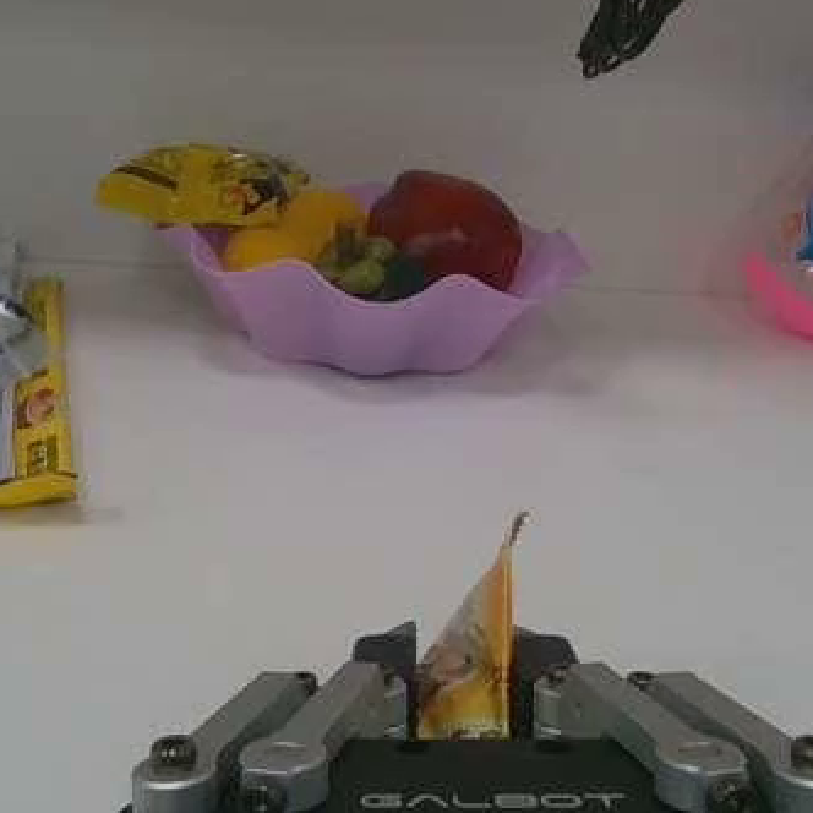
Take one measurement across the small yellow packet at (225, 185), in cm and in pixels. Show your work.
Physical size ≈ 9.6 cm
Edges: (102, 182), (297, 188)
Apparent size = sqrt((297 - 102)^2 + (188 - 182)^2) = 195 px
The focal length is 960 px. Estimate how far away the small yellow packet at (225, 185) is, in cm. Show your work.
Distance = focal length * physical size / apparent size = 960 * 9.6 / 195 = 47.3 cm
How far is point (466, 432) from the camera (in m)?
0.41
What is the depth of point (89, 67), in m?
0.53
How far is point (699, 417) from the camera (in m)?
0.45
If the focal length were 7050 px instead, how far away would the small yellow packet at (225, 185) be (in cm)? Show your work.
Distance = focal length * physical size / apparent size = 7050 * 9.6 / 195 = 347.1 cm
